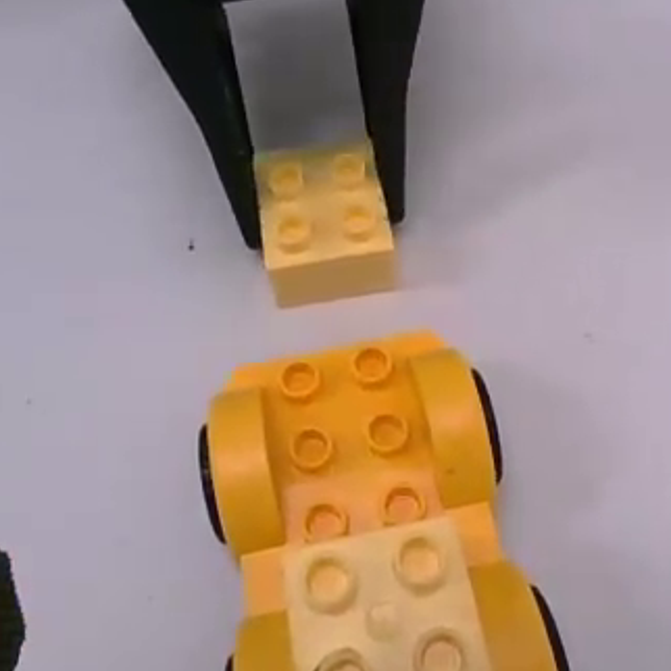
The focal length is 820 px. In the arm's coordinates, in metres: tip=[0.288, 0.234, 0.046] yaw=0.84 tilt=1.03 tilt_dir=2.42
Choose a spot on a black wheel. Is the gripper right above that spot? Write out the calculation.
Black wheel: at (553, 634)
Where the gripper would land: (410, 653)
Gap right in the image ≈ 0.026 m
Gap up in the image ≈ 0.005 m
Image right, in the arm's axes = (cos(yaw), sin(yaw)) = (cos(0.84), sin(0.84)) = (0.667, 0.745)
Image up, in the arm's axes = (-sin(yaw), cos(yaw)) = (-0.745, 0.667)
Move = gap right × image right + gap up × image up = 0.026 × (0.667, 0.745) + 0.005 × (-0.745, 0.667) = (0.014, 0.023) m
Goal = tip + move = (0.288, 0.234) + (0.014, 0.023) = (0.302, 0.257) m
Distance to move = √(0.014² + 0.023²) = 0.027 m
Lined up (within 0.02 m)? 0.027 ≥ 0.02, so no
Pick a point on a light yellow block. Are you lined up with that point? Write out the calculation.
Light yellow block: at (326, 228)
Where the gripper would land: (410, 653)
Gap right in the image ≈ -0.020 m
Gap up in the image ≈ 0.100 m
Image right, in the arm's axes = (cos(yaw), sin(yaw)) = (cos(0.84), sin(0.84)) = (0.667, 0.745)
Image up, in the arm's axes = (-sin(yaw), cos(yaw)) = (-0.745, 0.667)
Move = gap right × image right + gap up × image up = -0.020 × (0.667, 0.745) + 0.100 × (-0.745, 0.667) = (-0.088, 0.052) m
Goal = tip + move = (0.288, 0.234) + (-0.088, 0.052) = (0.200, 0.286) m
Distance to move = √((-0.088)² + 0.052²) = 0.102 m
Lined up (within 0.02 m)? 0.102 ≥ 0.02, so no
